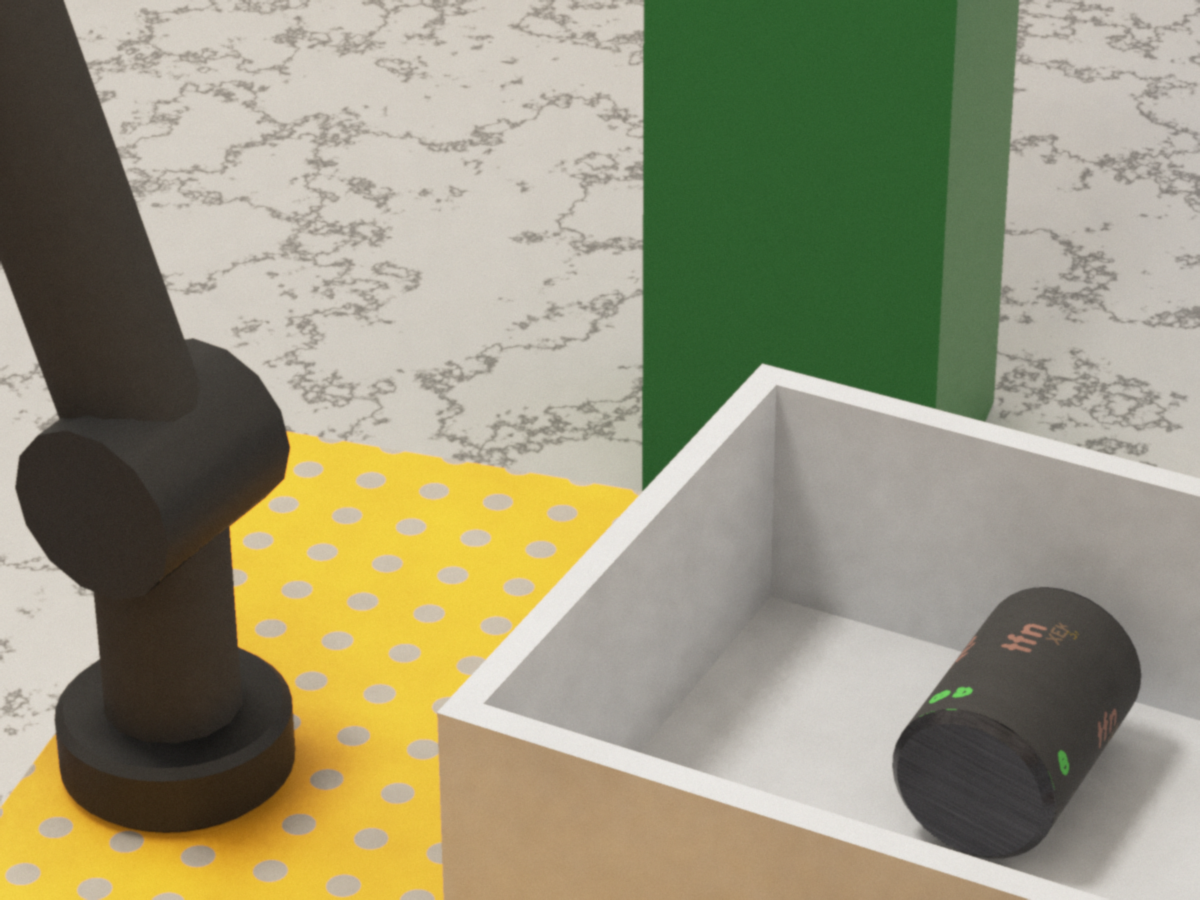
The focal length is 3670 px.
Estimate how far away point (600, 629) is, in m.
1.55
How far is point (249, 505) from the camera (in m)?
1.55
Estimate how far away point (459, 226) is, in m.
3.77
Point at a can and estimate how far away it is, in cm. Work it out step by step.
Pixel: (1017, 723)
Edge pixels: (946, 674), (1089, 769)
Size in pixels = √((1089 - 946)² + (769 - 674)²) = 172 px
True size ≈ 7.2 cm
Distance = focal length × true size / size in pixels = 3670 × 7.2 / 172 = 153.6 cm
